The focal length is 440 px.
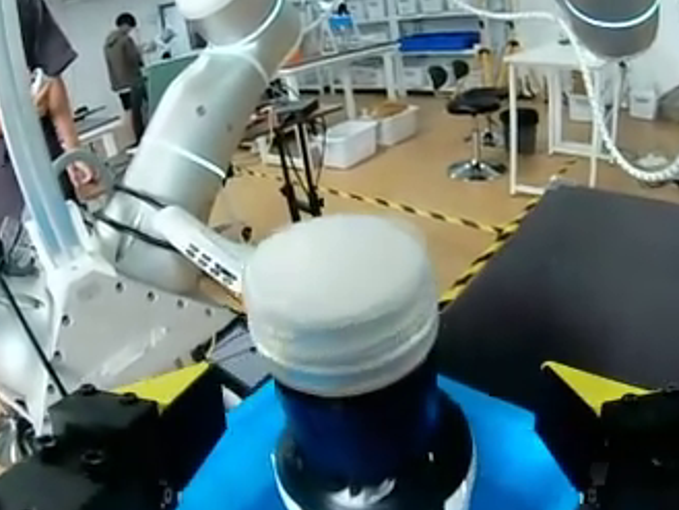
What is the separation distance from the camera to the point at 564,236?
433 millimetres

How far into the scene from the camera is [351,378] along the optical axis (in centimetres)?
7.7

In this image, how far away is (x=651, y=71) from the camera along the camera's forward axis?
2936 millimetres

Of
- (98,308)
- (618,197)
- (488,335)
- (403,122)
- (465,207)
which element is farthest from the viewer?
(403,122)

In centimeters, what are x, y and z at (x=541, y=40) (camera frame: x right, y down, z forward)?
(186.4, -201.6, 342.3)

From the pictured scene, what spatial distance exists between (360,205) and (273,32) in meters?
1.870

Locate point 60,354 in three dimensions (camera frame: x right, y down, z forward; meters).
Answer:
(-0.285, 0.105, 0.370)

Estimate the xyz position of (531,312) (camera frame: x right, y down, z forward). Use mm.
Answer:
(164, 52, 349)

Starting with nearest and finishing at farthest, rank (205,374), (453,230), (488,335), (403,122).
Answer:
(205,374)
(488,335)
(453,230)
(403,122)

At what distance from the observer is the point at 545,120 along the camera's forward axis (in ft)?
9.027

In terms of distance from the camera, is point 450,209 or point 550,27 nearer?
point 450,209

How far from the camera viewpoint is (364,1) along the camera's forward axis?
4.226 m

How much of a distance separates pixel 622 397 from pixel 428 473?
2.12 inches

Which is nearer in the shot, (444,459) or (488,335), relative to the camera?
(444,459)

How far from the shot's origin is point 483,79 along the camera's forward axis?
3.213 meters

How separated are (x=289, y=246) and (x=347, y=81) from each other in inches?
157.30

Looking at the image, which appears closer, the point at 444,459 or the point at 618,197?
the point at 444,459

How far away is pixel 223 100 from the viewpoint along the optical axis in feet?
1.600

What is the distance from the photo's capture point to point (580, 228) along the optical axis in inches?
17.32

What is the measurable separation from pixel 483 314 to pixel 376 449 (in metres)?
0.293

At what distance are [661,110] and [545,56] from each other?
2102 millimetres

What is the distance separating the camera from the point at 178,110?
472mm

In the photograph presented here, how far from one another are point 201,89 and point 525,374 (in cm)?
45.7
